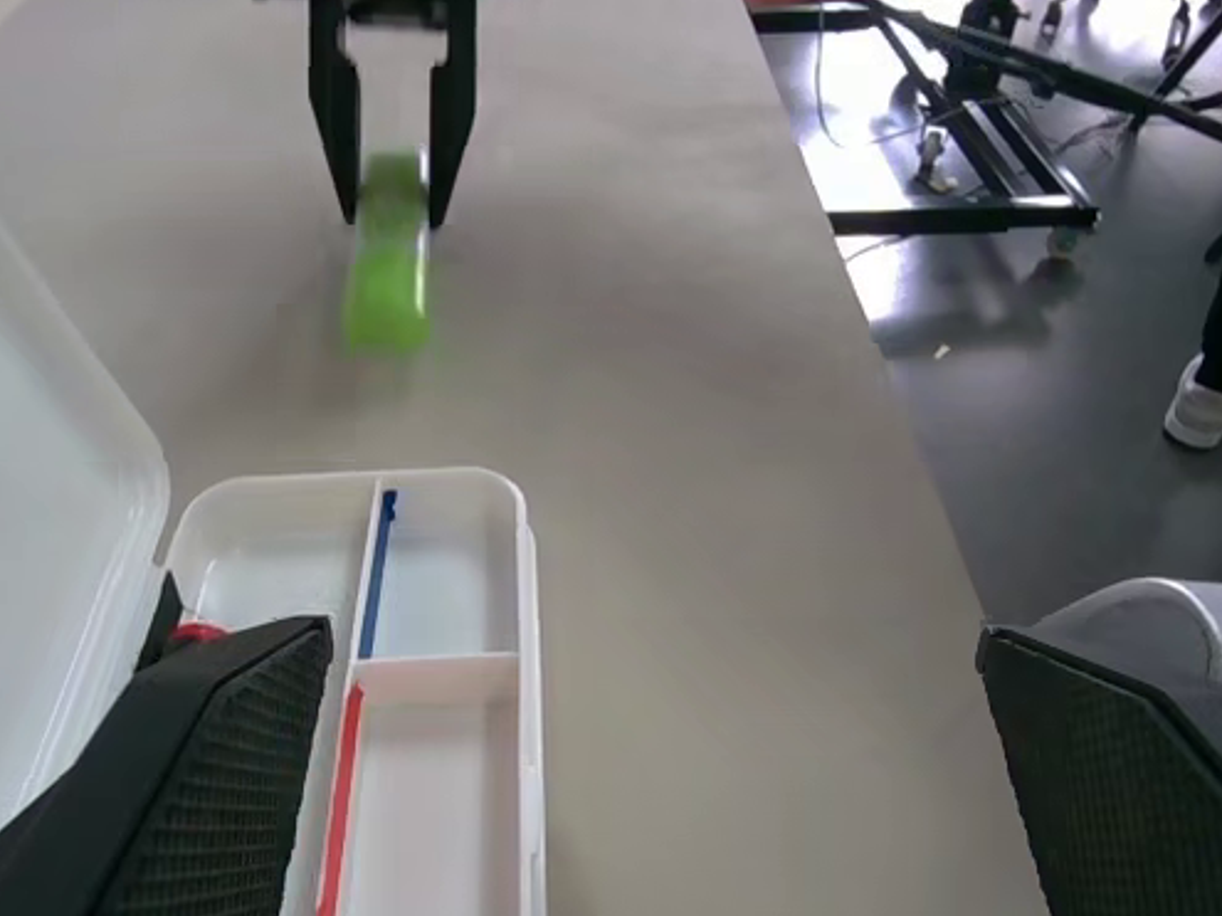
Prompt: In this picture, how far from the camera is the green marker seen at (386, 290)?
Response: about 0.294 m

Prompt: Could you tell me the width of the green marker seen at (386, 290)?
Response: about 0.021 m

